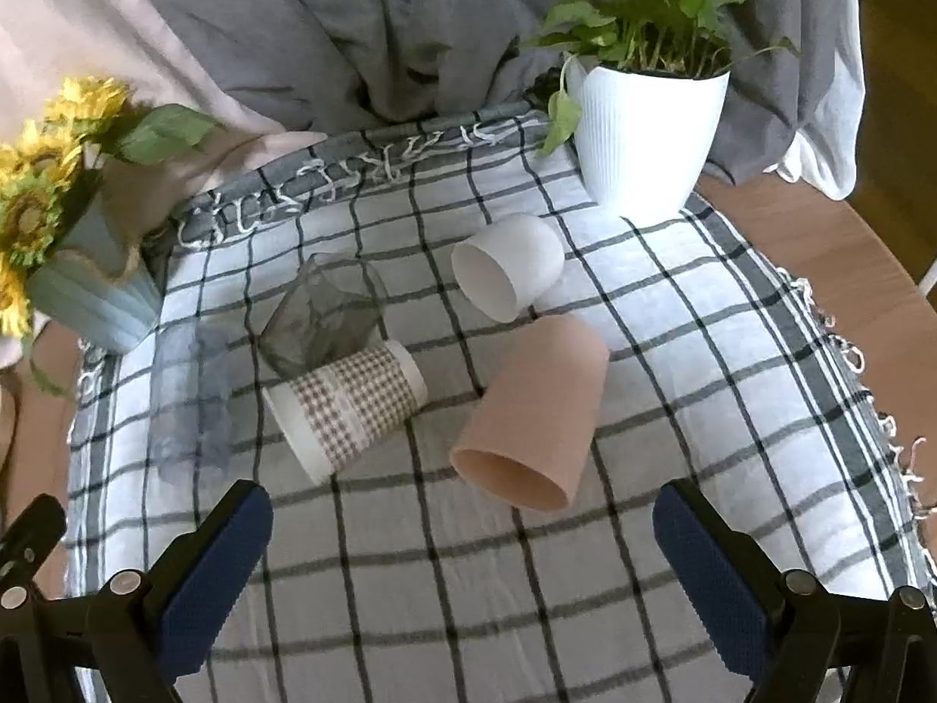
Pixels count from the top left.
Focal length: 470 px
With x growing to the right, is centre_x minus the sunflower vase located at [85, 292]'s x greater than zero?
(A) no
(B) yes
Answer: B
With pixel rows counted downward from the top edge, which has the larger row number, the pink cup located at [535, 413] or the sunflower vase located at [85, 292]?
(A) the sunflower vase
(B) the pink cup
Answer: B
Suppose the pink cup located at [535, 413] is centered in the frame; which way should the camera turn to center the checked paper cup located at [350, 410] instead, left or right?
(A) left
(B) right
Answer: A
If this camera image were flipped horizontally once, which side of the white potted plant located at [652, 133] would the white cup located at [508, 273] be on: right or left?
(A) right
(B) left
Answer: A
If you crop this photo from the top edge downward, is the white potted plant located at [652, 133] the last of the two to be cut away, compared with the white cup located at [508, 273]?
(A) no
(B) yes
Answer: A
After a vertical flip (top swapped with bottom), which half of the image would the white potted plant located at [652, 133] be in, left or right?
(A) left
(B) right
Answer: B
